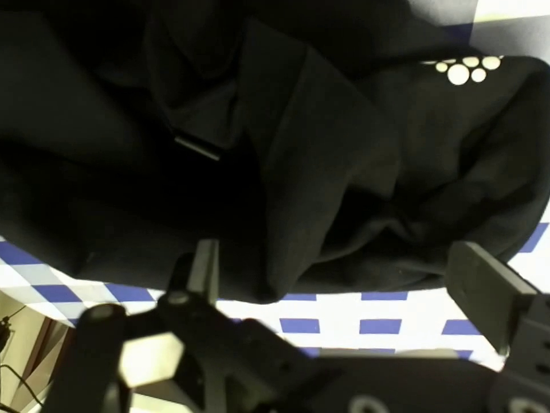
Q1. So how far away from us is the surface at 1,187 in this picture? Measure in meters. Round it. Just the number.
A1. 0.17

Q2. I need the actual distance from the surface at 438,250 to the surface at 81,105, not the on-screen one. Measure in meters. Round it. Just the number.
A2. 0.18

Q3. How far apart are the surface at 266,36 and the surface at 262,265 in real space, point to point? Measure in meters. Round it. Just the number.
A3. 0.09

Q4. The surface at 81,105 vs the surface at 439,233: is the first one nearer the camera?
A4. Yes

